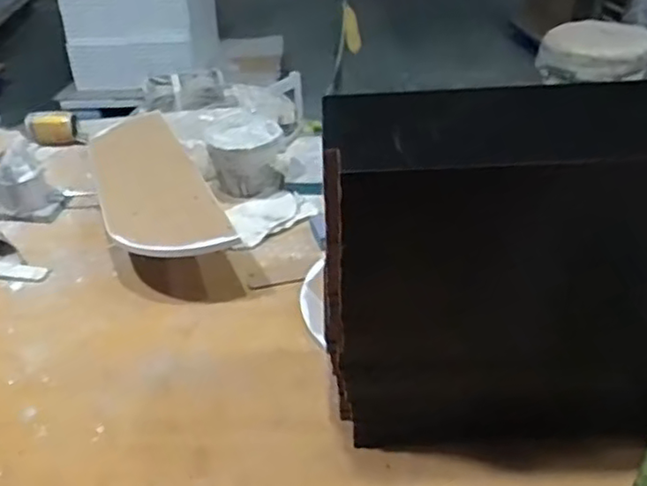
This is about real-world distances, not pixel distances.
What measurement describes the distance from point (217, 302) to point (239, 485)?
0.313m

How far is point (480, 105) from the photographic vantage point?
63.1cm

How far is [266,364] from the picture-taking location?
792 millimetres

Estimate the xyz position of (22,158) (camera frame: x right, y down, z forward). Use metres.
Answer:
(-0.529, -0.143, 1.123)

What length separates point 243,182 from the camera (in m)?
1.112

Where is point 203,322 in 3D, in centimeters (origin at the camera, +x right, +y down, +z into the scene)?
(-16.5, 11.1, 86.0)

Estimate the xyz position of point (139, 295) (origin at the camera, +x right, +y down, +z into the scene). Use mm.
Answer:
(-265, 78, 909)

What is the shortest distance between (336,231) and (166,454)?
32.2 centimetres

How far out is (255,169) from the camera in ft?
3.641

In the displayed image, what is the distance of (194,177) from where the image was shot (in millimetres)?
1028

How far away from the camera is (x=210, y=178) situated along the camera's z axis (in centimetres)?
117.8

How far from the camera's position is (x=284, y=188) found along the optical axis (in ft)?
3.757

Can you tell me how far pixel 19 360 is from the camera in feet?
2.689

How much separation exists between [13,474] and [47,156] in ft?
2.539

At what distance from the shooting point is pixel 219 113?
4.564 ft

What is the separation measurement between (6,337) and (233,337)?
0.316 metres
